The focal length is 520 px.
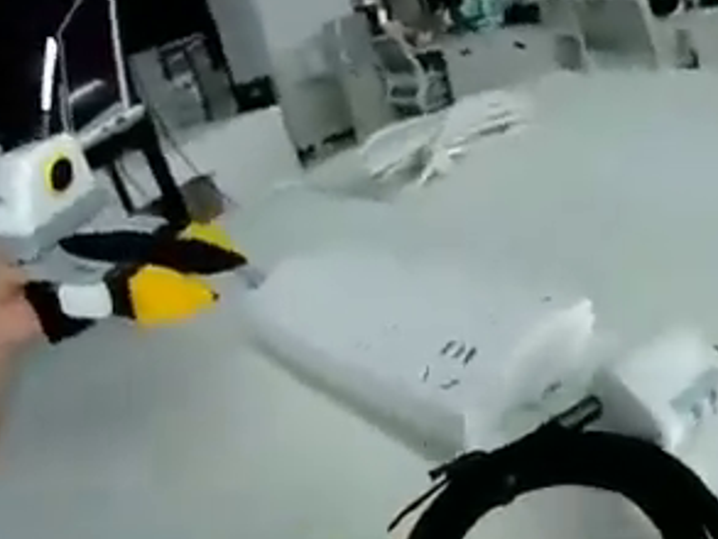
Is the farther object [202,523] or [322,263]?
[322,263]

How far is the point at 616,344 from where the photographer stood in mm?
222

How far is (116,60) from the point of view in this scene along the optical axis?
2.135 feet

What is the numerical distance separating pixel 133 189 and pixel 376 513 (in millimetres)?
1799

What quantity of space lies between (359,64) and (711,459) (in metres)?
3.907

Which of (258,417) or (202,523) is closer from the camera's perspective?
(202,523)

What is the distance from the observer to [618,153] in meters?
0.443

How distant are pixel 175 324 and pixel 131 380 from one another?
0.254 ft

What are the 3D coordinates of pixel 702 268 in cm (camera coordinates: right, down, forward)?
(19.3, -0.6, 24.8)

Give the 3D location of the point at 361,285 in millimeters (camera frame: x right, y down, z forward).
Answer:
(1, 9, 302)

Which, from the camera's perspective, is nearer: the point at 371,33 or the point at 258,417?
the point at 258,417

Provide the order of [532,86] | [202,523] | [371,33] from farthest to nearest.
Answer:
[371,33], [532,86], [202,523]

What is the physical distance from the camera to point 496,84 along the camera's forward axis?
2.715 m

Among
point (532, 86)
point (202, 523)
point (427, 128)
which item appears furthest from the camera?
point (532, 86)

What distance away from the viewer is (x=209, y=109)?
16.919ft

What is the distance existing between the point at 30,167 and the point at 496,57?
2798 mm

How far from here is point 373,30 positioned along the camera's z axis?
362.3 centimetres

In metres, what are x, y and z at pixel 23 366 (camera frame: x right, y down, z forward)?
(-0.378, 0.093, 0.484)

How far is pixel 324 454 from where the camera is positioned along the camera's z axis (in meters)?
0.227

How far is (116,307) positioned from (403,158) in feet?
1.173

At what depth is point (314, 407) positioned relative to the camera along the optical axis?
0.854 feet

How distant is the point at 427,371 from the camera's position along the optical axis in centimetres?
21.6

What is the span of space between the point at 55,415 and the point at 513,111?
587 mm
